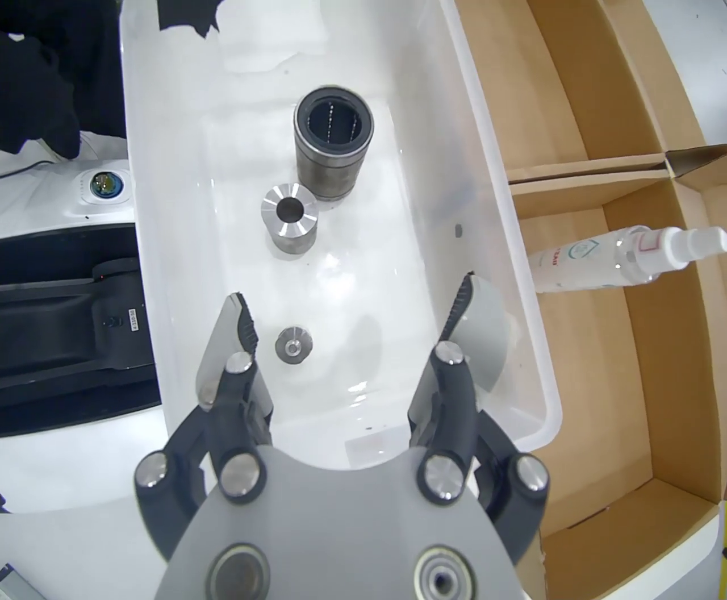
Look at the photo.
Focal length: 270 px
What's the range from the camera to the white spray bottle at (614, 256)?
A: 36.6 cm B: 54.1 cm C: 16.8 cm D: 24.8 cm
C
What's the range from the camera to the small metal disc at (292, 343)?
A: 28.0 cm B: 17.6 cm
B
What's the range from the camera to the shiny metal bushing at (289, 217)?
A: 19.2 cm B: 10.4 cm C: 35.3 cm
A
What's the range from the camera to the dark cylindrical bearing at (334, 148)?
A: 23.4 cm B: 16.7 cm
B
